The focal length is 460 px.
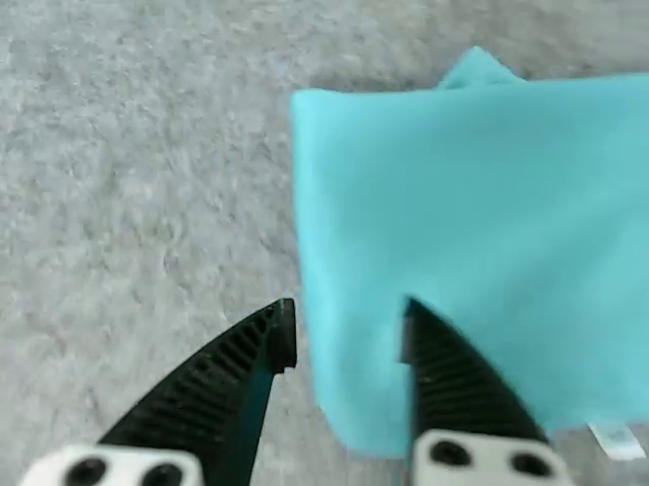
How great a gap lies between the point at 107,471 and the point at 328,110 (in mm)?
136

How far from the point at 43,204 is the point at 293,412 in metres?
0.129

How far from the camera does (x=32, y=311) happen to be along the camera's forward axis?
0.182m

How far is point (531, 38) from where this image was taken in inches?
7.09

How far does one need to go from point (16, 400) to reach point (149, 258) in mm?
80

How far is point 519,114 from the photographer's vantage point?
6.76 inches

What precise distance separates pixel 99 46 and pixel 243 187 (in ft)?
0.244

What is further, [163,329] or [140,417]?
[163,329]

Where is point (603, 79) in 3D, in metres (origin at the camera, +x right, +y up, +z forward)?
(0.111, 0.061, 0.176)

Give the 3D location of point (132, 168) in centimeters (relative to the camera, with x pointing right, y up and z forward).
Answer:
(-6.9, 2.7, 17.8)

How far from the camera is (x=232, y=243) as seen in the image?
18.3cm

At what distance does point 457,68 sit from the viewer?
0.177m

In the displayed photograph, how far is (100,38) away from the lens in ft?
0.567

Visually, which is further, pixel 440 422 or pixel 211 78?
pixel 211 78

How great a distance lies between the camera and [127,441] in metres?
0.078

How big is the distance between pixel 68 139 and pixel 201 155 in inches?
1.96

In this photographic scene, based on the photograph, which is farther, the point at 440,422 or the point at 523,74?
the point at 523,74

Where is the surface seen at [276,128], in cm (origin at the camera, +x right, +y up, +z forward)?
(-1.4, 4.3, 17.9)

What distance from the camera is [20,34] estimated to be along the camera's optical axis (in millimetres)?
172

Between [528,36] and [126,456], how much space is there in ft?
0.630

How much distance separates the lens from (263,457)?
193 mm
